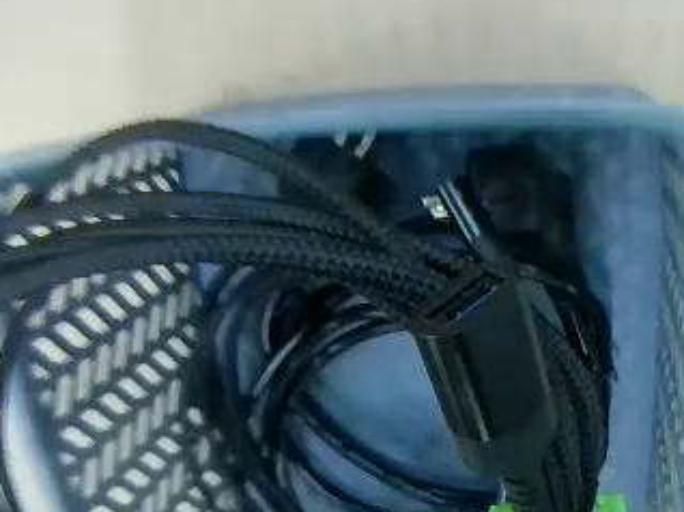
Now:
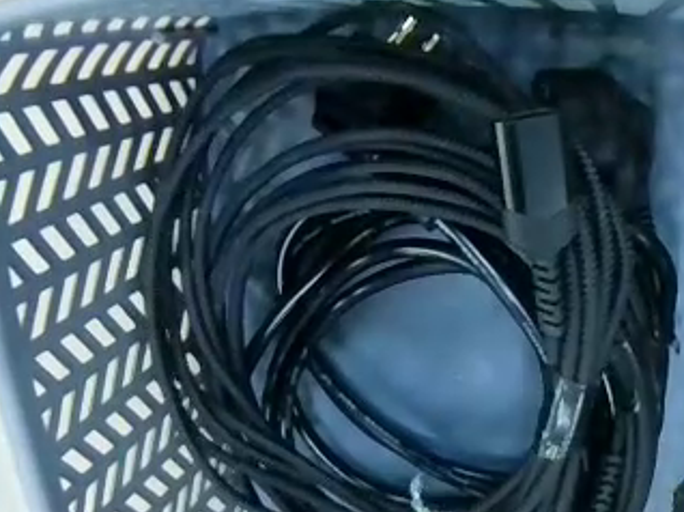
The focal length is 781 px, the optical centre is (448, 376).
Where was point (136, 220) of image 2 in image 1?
[136, 302]
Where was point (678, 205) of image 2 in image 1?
[605, 252]
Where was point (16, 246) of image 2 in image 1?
[37, 343]
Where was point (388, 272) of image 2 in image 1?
[358, 330]
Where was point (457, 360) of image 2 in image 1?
[425, 397]
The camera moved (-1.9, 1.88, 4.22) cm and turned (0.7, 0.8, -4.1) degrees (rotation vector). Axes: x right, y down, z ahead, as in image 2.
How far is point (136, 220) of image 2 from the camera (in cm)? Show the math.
Match in image 1: (136, 302)
Lens distortion: too large to triangulate
Estimated depth: about 25.4 cm
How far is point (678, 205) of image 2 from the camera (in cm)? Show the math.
Match in image 1: (605, 252)
Lens distortion: too large to triangulate
Estimated depth: about 26.2 cm
